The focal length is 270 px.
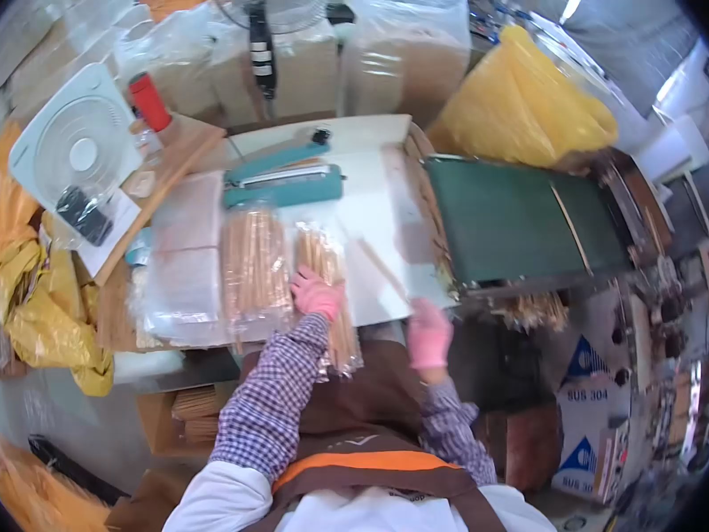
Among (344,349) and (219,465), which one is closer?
(219,465)

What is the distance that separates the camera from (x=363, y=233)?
0.662 meters

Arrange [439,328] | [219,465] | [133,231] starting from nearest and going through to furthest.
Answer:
1. [219,465]
2. [439,328]
3. [133,231]

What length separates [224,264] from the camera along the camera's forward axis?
0.585 meters

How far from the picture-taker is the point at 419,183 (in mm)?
737

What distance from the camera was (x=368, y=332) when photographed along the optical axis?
60.9 cm

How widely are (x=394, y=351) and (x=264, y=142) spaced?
0.630 m

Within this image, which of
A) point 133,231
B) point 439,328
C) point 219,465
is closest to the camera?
point 219,465

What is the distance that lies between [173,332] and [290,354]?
15.44 inches

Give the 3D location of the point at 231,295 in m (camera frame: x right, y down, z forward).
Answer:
(-0.274, 0.067, 0.565)

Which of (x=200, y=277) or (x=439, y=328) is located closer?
(x=439, y=328)

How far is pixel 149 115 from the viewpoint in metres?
0.494

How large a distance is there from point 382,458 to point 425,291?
16.14 inches

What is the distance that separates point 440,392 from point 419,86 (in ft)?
3.384

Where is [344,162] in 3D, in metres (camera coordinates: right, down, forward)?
(-0.028, -0.303, 0.760)

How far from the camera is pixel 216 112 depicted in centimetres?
94.7

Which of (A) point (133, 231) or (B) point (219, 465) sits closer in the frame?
(B) point (219, 465)

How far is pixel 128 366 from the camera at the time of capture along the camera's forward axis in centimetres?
69.6

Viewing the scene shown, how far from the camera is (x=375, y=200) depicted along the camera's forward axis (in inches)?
27.92

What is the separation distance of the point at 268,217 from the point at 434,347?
0.462 m

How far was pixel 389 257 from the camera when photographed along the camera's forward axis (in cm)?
64.8

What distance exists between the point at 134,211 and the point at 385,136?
2.307ft

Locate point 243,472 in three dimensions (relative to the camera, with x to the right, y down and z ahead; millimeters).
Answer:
(-102, 198, 189)
